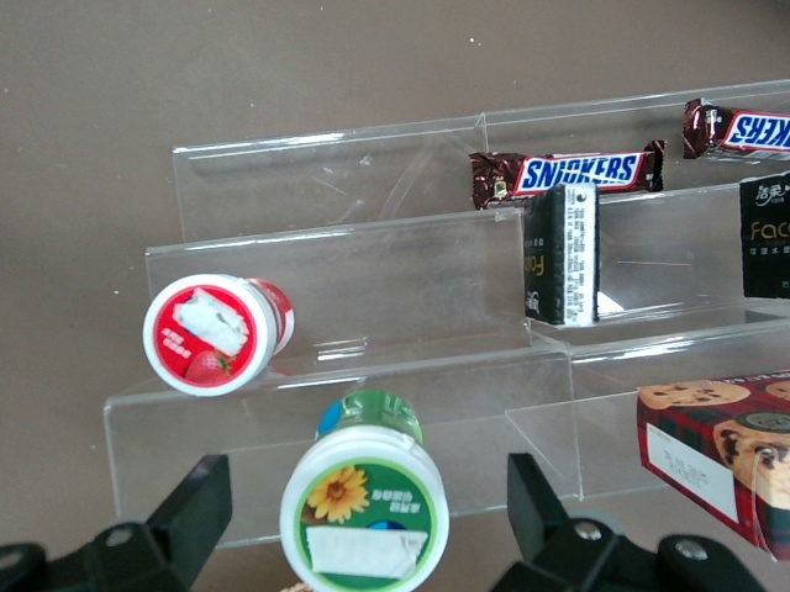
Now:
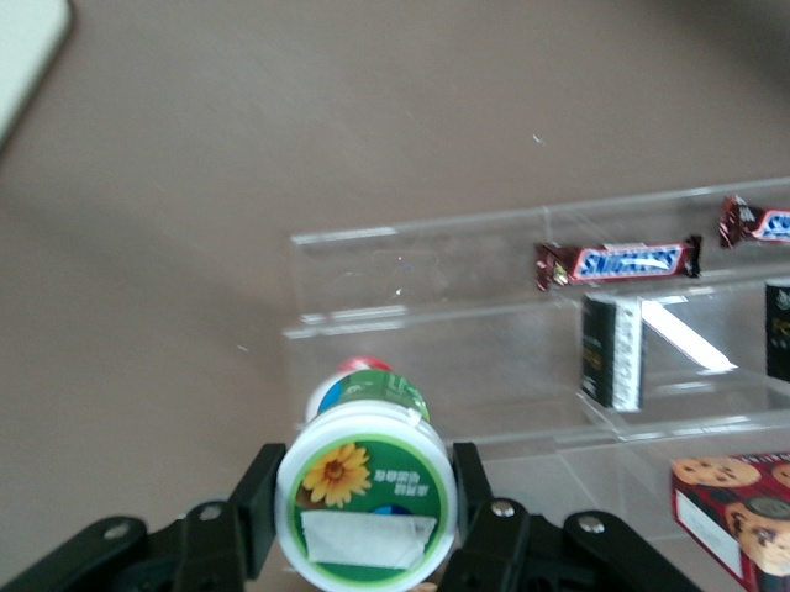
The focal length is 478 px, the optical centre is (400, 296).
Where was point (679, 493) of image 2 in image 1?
[649, 426]
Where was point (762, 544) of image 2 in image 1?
[768, 466]
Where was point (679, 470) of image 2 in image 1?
[648, 396]
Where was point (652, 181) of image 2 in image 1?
[606, 90]
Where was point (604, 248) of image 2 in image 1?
[552, 157]
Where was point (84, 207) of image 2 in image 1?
out of view
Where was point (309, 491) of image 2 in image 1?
moved
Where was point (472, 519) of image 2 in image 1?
on the gripper
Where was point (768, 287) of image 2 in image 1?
[744, 186]
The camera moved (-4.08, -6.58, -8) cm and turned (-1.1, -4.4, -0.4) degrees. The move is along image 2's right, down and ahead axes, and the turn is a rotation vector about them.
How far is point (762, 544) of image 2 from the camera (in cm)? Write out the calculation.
In image 1: (768, 466)
Lens distortion: small
Corrected for the turn = (768, 466) rotated by (1.1, 4.4, 0.4) degrees = (826, 469)
Disparity in y = 469 - 544 = -75 px
Pixels from centre = 469 - 296 = 173 px
Depth = (focal length * move down - pixels from centre * move ahead) / disparity = (478 * (-6.58) - 173 * (-8)) / (-75) = (-3145.24 - (-1384)) / (-75) = -1761.24 / (-75) = 23.5 cm
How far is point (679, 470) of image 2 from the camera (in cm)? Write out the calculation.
In image 1: (648, 396)
Lens distortion: small
Corrected for the turn = (648, 396) rotated by (1.1, 4.4, 0.4) degrees = (695, 393)
Disparity in y = 393 - 470 = -77 px
Pixels from centre = 393 - 296 = 97 px
Depth = (focal length * move down - pixels from centre * move ahead) / disparity = (478 * (-6.58) - 97 * (-8)) / (-77) = (-3145.24 - (-776)) / (-77) = -2369.24 / (-77) = 30.8 cm
